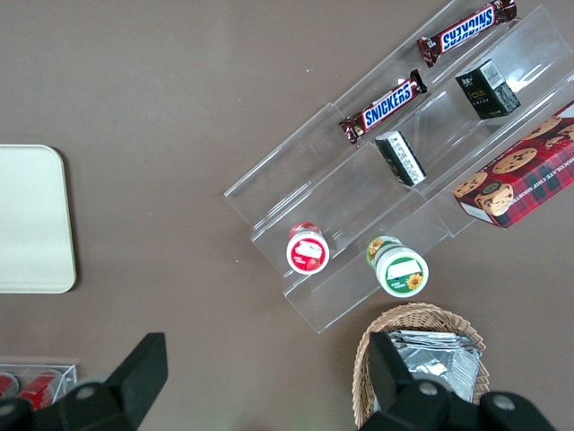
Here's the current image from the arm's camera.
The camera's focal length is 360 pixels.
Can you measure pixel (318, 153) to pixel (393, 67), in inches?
6.9 inches
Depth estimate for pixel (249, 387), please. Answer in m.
0.667 meters
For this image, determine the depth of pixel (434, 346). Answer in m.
0.581 meters
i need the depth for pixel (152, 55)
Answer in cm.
55.3 centimeters
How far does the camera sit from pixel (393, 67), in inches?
22.0 inches
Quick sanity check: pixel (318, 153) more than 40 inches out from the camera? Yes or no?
No
